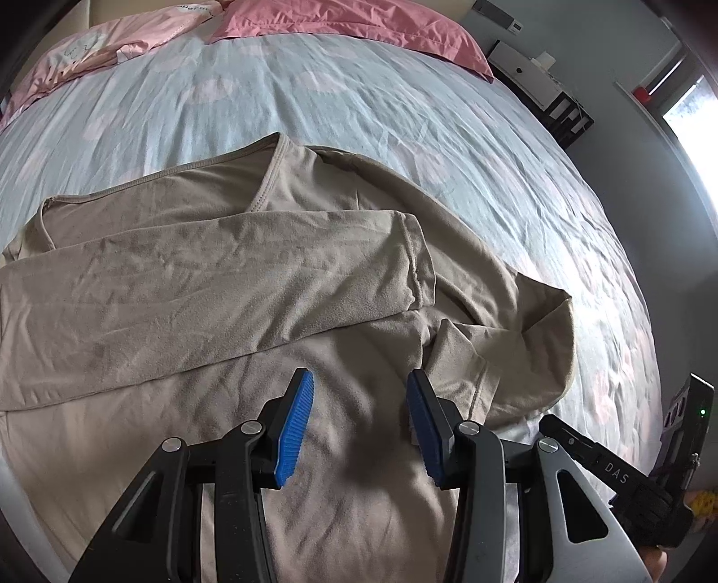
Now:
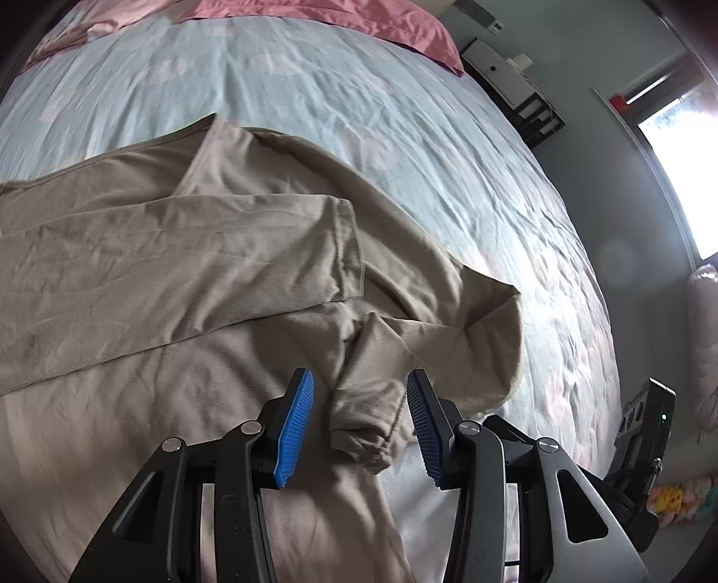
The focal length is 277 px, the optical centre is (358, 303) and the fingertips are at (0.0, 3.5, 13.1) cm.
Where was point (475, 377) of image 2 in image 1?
[534, 377]
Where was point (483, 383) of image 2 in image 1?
[542, 382]
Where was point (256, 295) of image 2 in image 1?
[341, 305]
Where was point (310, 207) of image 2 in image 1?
[381, 222]
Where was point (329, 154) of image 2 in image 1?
[391, 171]
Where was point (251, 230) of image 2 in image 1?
[330, 244]
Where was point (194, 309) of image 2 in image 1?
[281, 319]
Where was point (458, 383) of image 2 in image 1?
[520, 382]
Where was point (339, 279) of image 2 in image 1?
[415, 289]
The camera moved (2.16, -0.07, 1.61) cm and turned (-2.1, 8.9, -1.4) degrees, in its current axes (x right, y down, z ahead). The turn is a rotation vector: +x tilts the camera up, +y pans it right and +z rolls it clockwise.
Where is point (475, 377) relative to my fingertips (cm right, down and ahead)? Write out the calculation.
Match in image 1: (534, 377)
Lens distortion: too large to triangulate
Estimated depth ~ 18.7 cm
Right of the camera ~ 8.7 cm
Down from the camera ~ 5.5 cm
From the fingertips = (right, down, depth) - fingertips = (8.7, 5.5, 18.7) - (0.0, 3.5, 13.1) = (8.7, 2.0, 5.6) cm
Between the fingers? no
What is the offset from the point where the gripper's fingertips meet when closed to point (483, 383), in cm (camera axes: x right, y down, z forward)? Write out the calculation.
Match in image 1: (542, 382)
Lens distortion: too large to triangulate
Estimated depth ~ 18.2 cm
Right of the camera ~ 9.2 cm
Down from the camera ~ 5.9 cm
From the fingertips = (right, down, depth) - fingertips = (9.2, 5.9, 18.2) - (0.0, 3.5, 13.1) = (9.2, 2.4, 5.1) cm
Between the fingers? no
